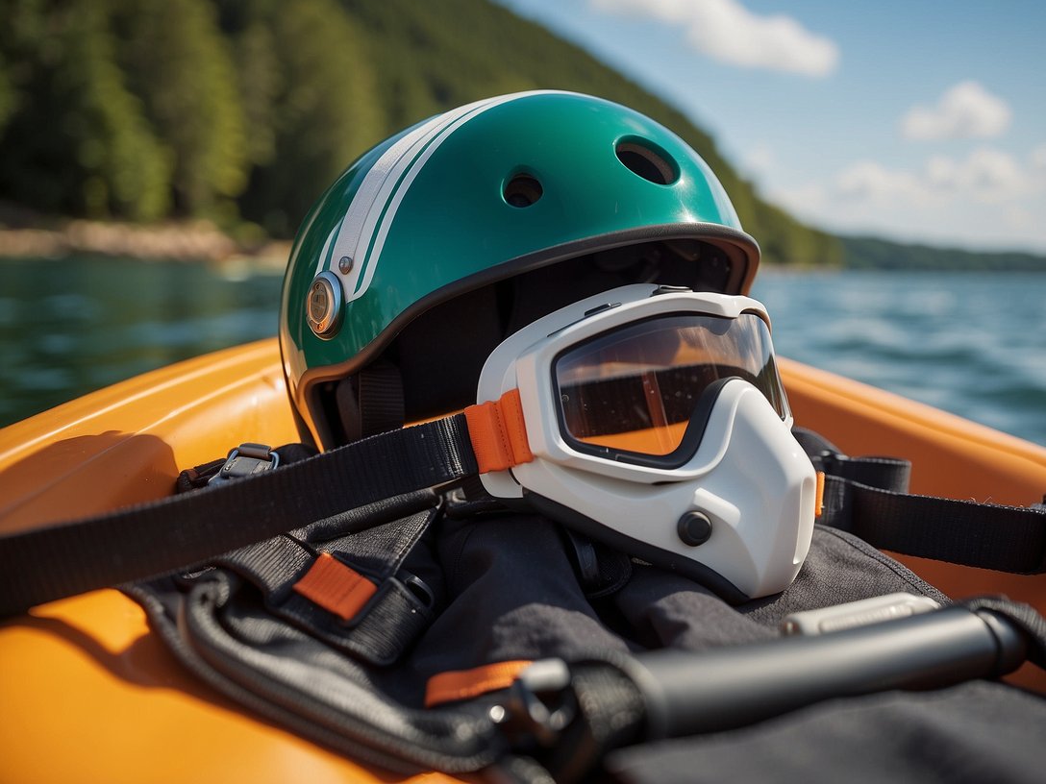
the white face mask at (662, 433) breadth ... 6.8 inches
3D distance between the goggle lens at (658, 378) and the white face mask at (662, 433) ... 1.1 inches
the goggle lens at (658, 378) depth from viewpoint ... 21.9 inches
